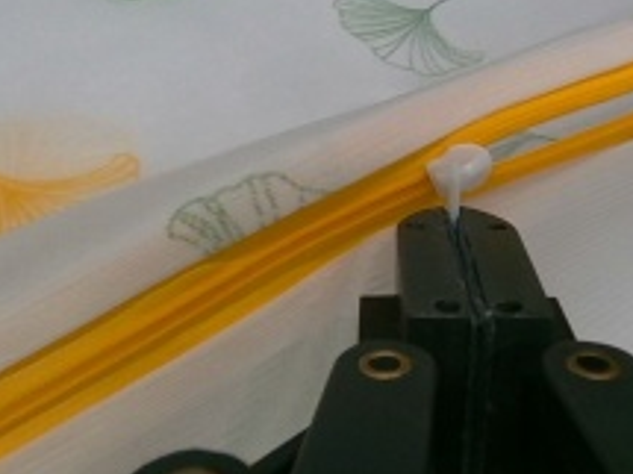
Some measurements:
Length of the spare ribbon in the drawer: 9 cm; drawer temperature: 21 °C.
how far is it the point at <245, 434> to the orange zipper at pixel <204, 278> -> It's about 2.9cm.
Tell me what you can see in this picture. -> My black gripper is at a small white pull on a yellow-orange zipper, which runs across pale fabric printed with fan-shaped leaves.
Need the closer of the point at <543, 36> and the point at <48, 148> to the camera. -> That would be the point at <48, 148>.
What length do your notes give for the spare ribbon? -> The spare ribbon is listed as 9 cm long.
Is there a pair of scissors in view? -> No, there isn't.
Is the orange zipper at pixel <204, 278> less than 20cm out from the lens? True or false? -> true
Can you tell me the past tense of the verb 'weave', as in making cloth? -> Wove
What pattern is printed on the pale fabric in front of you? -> Fan-shaped leaves, like ginkgo
